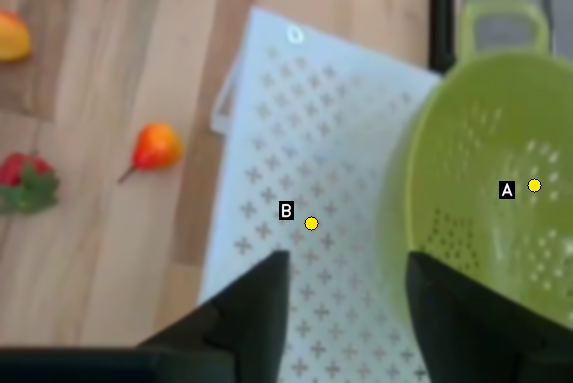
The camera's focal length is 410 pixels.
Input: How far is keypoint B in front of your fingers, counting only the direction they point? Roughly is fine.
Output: 0.08 metres
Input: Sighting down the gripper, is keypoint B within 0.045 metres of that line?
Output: yes
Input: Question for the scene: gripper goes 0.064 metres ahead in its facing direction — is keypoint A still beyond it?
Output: yes
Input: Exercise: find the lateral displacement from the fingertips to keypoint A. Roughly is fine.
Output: 0.10 metres to the right
